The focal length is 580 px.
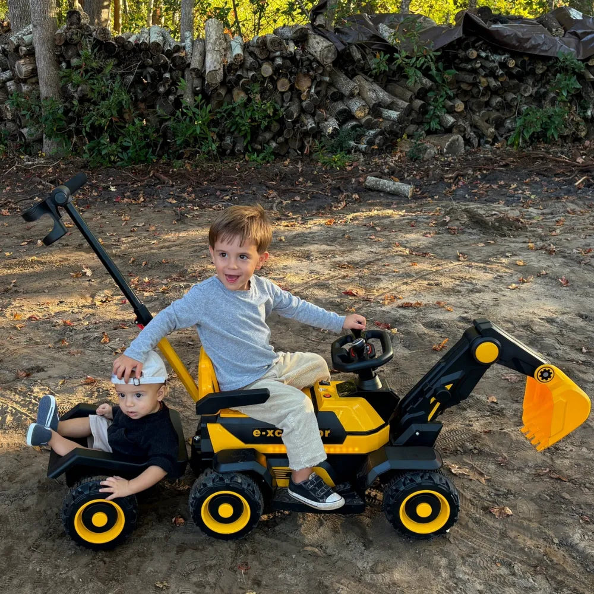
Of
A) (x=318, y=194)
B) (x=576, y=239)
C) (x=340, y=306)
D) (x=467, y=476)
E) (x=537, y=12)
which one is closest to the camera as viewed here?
(x=467, y=476)

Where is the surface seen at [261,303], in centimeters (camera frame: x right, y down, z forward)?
(-18, 3, 291)

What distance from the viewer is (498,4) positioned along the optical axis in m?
20.4

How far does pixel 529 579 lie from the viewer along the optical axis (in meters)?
2.60

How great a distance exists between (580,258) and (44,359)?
17.7ft

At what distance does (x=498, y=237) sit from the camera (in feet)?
23.2

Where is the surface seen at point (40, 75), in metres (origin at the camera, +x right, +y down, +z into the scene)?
(-4.33, -3.74, 9.88)

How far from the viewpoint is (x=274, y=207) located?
830 cm

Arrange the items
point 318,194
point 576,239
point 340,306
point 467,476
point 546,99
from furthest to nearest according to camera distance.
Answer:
point 546,99 > point 318,194 > point 576,239 > point 340,306 > point 467,476

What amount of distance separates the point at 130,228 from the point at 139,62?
3888 millimetres

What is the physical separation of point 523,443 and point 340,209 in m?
5.20

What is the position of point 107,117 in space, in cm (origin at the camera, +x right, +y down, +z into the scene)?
(-314, -297, 970)

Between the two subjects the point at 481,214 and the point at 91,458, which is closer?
the point at 91,458

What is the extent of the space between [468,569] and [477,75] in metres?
10.4

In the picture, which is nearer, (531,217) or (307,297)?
(307,297)

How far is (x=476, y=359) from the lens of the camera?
8.91ft

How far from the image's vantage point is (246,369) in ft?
9.27

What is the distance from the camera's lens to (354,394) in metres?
2.97

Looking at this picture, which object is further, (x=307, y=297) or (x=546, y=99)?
(x=546, y=99)

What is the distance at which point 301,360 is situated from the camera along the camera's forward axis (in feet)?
9.79

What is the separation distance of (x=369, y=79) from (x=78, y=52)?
202 inches

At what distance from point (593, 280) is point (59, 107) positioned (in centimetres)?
855

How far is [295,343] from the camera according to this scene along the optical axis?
4723 mm
